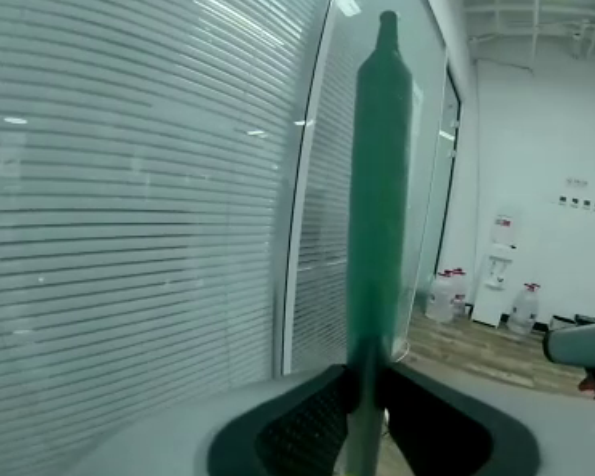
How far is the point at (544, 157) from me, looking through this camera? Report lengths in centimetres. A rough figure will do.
168 centimetres

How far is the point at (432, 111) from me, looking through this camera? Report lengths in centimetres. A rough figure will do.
131 centimetres

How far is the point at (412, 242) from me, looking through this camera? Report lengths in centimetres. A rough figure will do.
145 centimetres

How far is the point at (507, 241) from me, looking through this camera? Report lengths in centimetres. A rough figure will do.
192 centimetres

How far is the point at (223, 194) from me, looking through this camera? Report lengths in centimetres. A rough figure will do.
54 centimetres

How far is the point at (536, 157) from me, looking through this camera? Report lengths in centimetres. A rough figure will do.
174 centimetres

